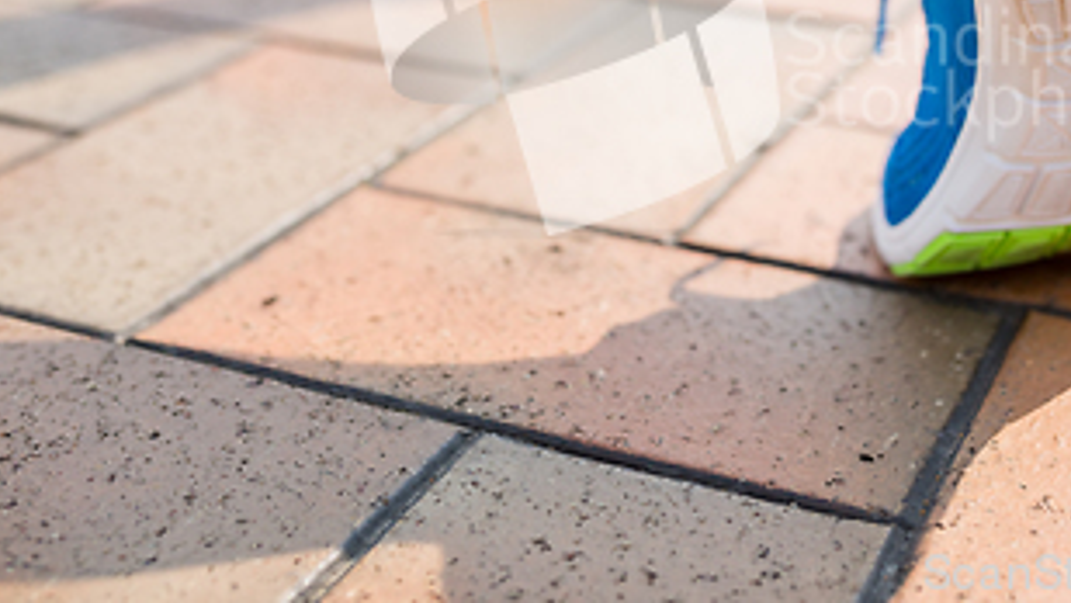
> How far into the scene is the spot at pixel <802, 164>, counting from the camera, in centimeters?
82.0 cm
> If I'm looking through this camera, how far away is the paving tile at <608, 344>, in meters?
0.693 m
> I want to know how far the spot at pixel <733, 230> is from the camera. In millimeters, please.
767 mm
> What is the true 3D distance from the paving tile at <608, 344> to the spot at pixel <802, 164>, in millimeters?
150 mm
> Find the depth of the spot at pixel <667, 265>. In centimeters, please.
74.3 cm
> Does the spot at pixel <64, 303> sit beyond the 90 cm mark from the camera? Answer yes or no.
no
